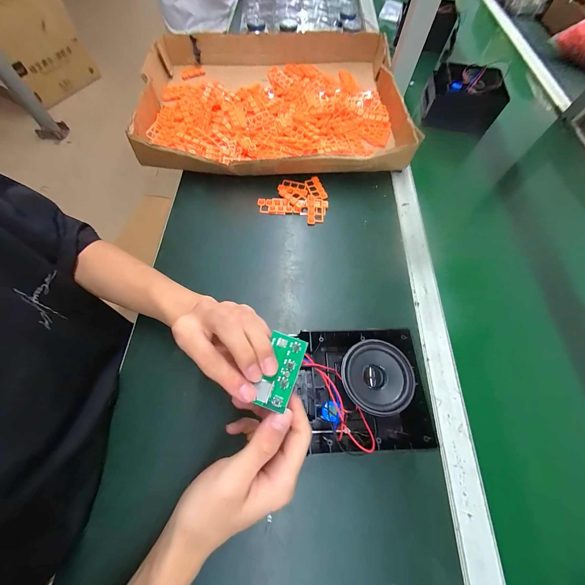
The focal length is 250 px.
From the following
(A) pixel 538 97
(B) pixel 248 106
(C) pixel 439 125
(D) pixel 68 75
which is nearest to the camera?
(B) pixel 248 106

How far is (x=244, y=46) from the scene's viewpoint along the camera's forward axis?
23.18 inches

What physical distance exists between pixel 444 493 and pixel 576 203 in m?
0.709

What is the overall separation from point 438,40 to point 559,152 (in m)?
0.469

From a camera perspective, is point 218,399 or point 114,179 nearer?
point 218,399

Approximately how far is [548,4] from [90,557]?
1657 millimetres

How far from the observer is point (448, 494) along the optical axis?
28.1cm

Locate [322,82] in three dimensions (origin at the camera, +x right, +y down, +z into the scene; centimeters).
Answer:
(6.7, -46.8, 56.1)

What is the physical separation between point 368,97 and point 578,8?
0.871 meters

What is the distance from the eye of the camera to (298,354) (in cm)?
19.5

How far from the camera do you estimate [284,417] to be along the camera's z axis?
0.188 metres

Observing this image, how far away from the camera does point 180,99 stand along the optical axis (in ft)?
1.698

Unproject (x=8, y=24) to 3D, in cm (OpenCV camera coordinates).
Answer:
(-156.6, -148.0, 138.9)

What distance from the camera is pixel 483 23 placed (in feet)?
2.965

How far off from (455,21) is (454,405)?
957 millimetres

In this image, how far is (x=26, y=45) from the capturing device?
1.442m

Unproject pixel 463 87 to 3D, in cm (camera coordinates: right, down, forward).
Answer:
(35.5, -42.6, 52.3)

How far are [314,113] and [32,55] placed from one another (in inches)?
81.69

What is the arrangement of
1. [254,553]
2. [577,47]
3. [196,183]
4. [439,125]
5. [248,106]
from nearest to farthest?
1. [254,553]
2. [196,183]
3. [248,106]
4. [439,125]
5. [577,47]

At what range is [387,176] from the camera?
0.477 meters

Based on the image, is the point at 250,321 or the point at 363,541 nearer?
the point at 250,321

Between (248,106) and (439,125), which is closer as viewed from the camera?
(248,106)

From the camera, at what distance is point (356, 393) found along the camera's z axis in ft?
0.849
